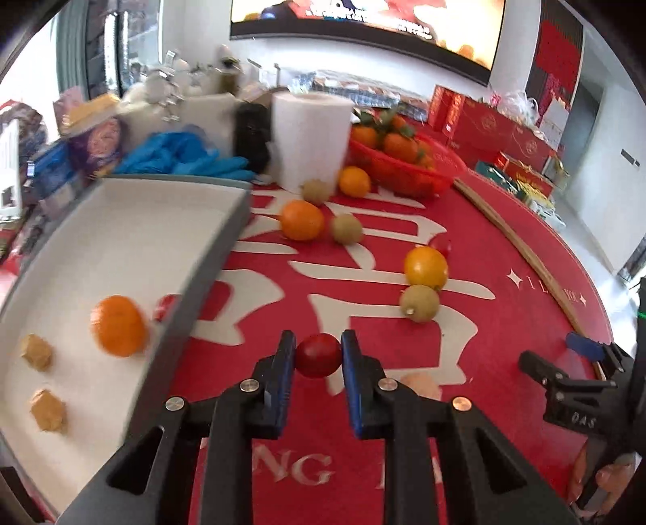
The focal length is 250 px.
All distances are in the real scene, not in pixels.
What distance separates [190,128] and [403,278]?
0.862 ft

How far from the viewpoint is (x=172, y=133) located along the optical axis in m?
0.206

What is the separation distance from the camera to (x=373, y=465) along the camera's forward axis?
10.2cm

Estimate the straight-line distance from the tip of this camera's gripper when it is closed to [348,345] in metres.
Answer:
0.032

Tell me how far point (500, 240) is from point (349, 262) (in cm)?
21.5

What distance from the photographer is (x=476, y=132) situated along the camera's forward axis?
100.5 centimetres

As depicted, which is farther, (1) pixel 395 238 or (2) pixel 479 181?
(2) pixel 479 181

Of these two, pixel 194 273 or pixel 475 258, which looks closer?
pixel 194 273

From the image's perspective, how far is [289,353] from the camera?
98 millimetres

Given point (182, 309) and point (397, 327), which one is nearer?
point (182, 309)

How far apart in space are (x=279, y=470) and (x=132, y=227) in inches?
9.21

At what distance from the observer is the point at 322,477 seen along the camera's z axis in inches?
3.80

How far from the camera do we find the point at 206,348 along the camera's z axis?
0.446 ft

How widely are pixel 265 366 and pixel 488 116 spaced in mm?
1571

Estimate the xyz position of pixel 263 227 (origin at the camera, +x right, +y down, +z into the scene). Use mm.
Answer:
(-46, -41, 208)

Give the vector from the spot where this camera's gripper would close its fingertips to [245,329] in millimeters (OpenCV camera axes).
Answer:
(-44, -1, 17)

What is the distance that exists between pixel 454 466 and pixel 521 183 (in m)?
1.617

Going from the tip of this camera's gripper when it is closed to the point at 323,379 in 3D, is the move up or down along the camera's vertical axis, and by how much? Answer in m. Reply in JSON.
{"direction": "down", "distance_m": 0.025}

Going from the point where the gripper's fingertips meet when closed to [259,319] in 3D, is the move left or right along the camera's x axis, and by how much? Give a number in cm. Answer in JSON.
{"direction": "left", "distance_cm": 3.6}

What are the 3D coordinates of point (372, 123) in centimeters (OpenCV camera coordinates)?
(6.7, -18.1, 25.0)

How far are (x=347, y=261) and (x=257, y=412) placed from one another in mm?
143

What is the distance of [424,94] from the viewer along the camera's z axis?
4.341 ft

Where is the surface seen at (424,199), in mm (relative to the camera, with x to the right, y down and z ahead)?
(132, -93, 274)

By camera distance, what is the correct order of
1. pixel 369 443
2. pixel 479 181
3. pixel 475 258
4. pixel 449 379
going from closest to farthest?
pixel 369 443 < pixel 449 379 < pixel 475 258 < pixel 479 181

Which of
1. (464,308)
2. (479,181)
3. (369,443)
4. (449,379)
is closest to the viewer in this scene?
(369,443)

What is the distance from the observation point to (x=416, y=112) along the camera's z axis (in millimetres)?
1204

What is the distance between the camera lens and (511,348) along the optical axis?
6.03 inches
